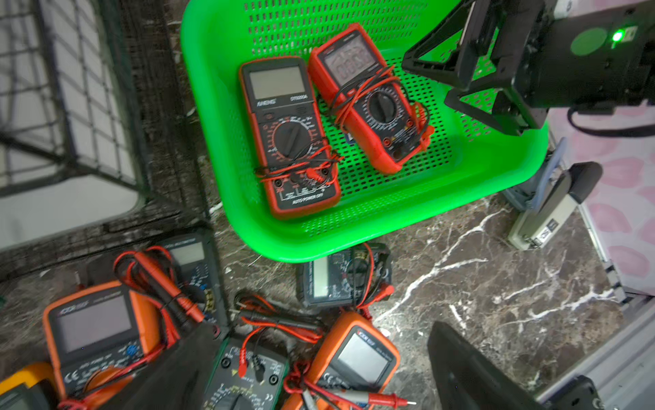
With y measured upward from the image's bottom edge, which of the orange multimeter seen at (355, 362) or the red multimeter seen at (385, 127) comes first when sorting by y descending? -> the red multimeter
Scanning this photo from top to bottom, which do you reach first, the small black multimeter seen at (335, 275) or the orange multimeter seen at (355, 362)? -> the small black multimeter
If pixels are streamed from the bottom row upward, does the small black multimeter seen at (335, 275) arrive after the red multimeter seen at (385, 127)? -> no
